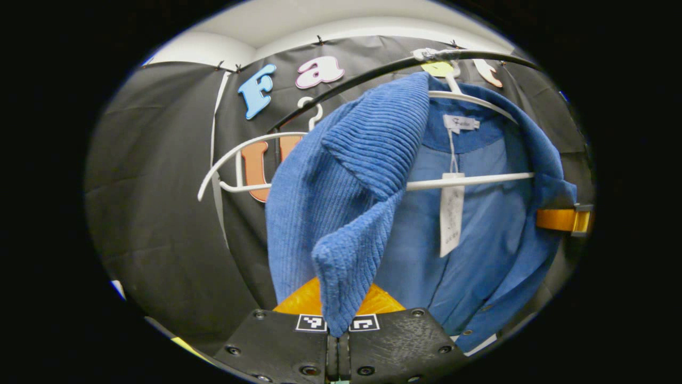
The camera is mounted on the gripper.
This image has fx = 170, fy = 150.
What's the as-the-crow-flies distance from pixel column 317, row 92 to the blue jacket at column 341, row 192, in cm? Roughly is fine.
It's about 67 cm.
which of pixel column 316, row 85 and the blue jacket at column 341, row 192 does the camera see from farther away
That's pixel column 316, row 85.
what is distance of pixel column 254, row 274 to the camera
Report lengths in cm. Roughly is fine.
About 72 cm from the camera.
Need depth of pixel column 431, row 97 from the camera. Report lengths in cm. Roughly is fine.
11 cm or so.
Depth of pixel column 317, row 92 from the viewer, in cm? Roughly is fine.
Roughly 56 cm.
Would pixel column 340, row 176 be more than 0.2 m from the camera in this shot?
no
